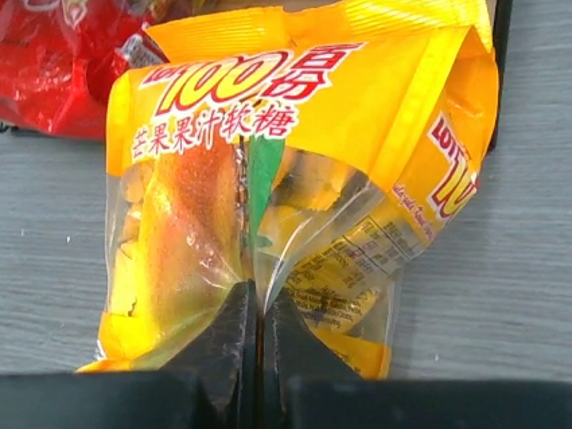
The spot at pixel (x=41, y=323) — depth?
(1) 7.9 centimetres
(2) 27.5 centimetres
(3) 14.8 centimetres
(4) 51.1 centimetres
Answer: 2
Distance of the spot at pixel (x=494, y=147) relative to the spot at pixel (x=210, y=339)?
(1) 9.3 centimetres
(2) 6.6 centimetres
(3) 18.4 centimetres
(4) 13.1 centimetres
Answer: 3
Does the spot at pixel (x=494, y=147) appear deeper in the image than the spot at pixel (x=154, y=135)?
(1) Yes
(2) No
Answer: 1
